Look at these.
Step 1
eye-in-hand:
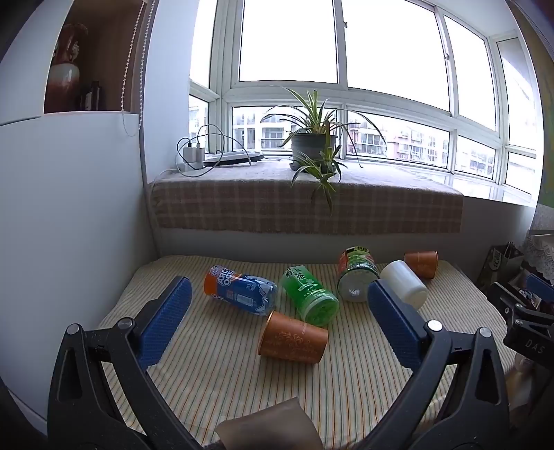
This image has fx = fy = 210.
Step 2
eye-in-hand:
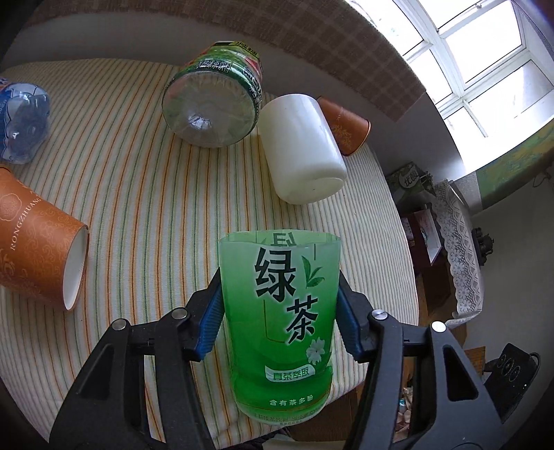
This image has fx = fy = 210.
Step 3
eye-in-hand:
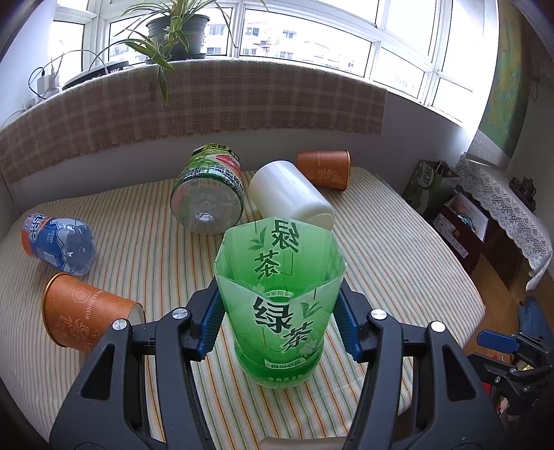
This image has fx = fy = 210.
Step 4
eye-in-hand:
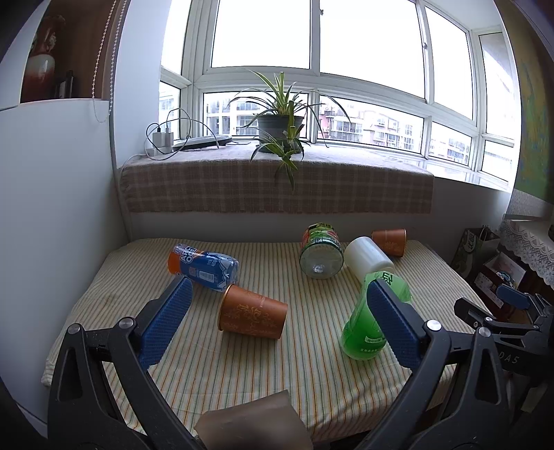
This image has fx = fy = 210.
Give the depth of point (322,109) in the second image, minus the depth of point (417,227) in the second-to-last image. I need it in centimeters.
-5.9 cm
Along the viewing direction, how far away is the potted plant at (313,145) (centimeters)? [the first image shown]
57.4 cm
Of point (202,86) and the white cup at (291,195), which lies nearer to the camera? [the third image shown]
the white cup at (291,195)
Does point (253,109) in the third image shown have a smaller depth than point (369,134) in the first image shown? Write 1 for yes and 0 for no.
1
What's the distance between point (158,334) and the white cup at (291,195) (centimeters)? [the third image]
18.0 cm
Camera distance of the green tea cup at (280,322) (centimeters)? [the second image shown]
7.9 cm
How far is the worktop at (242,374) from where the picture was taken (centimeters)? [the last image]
21.3 cm
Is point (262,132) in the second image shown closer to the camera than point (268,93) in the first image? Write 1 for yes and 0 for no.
1
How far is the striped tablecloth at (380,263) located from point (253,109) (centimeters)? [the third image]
32.1 cm
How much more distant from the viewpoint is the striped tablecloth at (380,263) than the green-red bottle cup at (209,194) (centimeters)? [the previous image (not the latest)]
3.9 cm
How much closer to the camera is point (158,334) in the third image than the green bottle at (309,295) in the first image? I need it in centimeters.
25.7 cm
